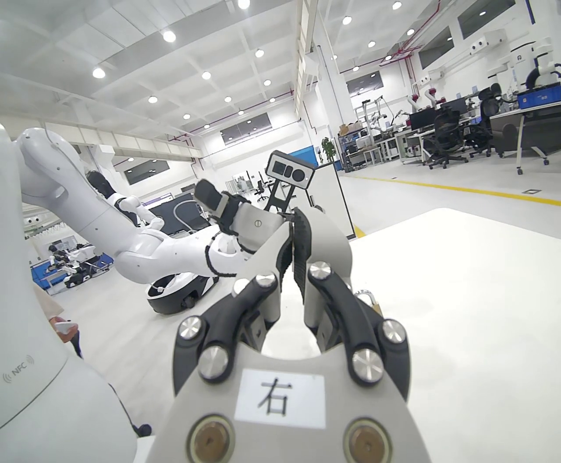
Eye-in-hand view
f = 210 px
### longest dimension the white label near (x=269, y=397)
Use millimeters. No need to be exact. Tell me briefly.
I'd put the white label near (x=269, y=397) at 25 millimetres.

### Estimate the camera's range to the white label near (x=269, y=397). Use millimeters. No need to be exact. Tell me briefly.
Close to 57 millimetres.

